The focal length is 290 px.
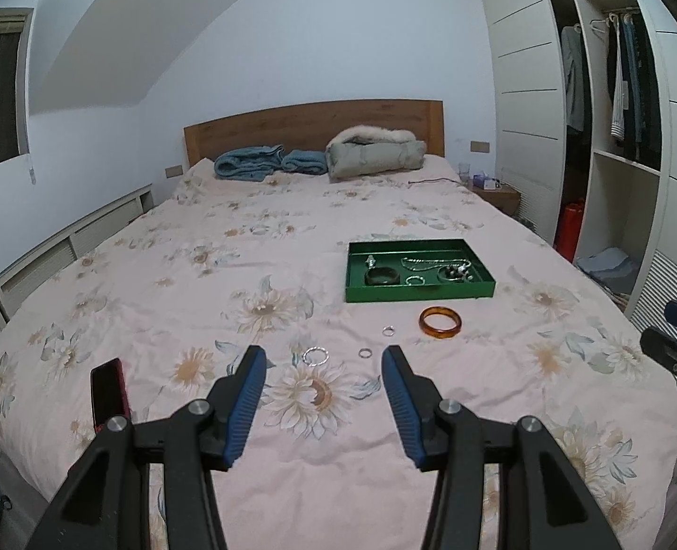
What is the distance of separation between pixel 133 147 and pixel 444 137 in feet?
7.854

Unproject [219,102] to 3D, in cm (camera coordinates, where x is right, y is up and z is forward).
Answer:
(-85.1, 126.0, 171.0)

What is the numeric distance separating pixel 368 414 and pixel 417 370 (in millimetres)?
103

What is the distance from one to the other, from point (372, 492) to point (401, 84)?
2.128 m

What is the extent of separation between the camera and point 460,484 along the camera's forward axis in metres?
0.048

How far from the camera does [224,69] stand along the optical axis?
158.8 cm

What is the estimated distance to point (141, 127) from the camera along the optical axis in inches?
68.59

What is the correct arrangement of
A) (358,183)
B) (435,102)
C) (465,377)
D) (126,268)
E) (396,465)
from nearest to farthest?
(396,465) → (465,377) → (126,268) → (358,183) → (435,102)

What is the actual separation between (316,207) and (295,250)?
414mm

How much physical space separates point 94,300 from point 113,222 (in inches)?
55.87

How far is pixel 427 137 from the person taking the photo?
1.794m

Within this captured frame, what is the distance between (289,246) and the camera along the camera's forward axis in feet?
2.623

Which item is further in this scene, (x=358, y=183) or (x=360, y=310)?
(x=358, y=183)

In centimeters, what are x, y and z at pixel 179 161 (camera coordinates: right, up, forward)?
(-125.5, 90.5, 192.1)

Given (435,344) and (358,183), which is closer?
(435,344)

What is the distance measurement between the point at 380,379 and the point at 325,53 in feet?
6.715

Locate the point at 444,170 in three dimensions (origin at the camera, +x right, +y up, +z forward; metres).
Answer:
(0.616, 0.601, 1.515)

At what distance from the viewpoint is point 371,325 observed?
484 mm

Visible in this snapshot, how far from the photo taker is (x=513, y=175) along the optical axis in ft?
5.679

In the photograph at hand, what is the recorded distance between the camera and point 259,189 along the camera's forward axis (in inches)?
60.31

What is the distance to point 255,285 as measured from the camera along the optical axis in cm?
62.1

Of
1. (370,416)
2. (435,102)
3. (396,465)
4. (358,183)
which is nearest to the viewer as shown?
(396,465)

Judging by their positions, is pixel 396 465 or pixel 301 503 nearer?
pixel 301 503
